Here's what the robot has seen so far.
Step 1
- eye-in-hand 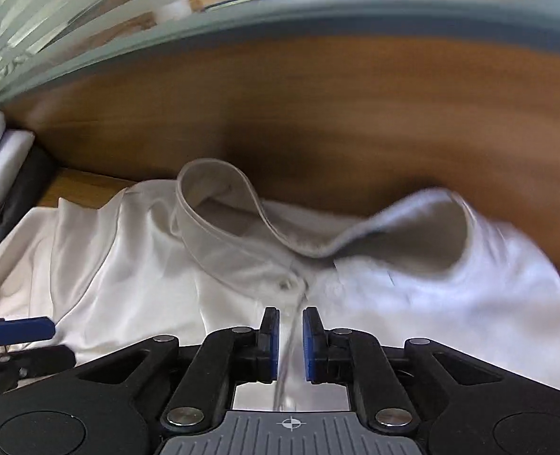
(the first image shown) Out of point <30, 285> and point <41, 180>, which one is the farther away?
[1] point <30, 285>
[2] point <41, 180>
[2] point <41, 180>
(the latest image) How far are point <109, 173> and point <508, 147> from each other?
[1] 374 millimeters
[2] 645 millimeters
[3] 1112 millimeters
[1] 374 millimeters
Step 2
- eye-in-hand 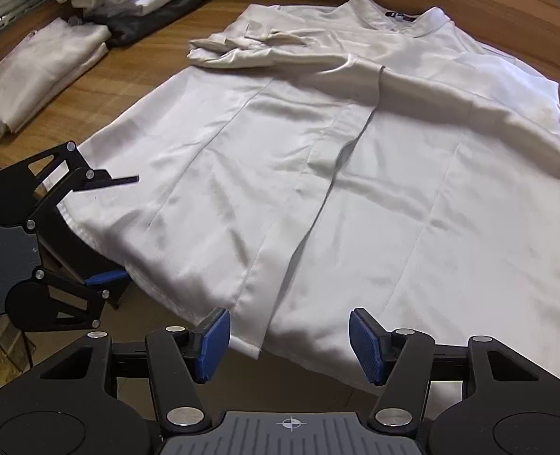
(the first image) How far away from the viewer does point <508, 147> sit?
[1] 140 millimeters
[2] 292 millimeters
[1] 140 millimeters
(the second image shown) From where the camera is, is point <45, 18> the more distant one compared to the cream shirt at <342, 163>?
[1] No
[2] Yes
[2] Yes
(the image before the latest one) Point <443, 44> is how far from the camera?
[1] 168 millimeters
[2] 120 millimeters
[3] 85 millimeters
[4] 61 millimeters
[2] 120 millimeters
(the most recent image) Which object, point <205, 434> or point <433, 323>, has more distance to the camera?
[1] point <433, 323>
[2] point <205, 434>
[1] point <433, 323>
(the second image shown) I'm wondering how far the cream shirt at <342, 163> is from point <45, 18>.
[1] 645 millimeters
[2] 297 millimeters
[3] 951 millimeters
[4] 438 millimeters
[1] 645 millimeters
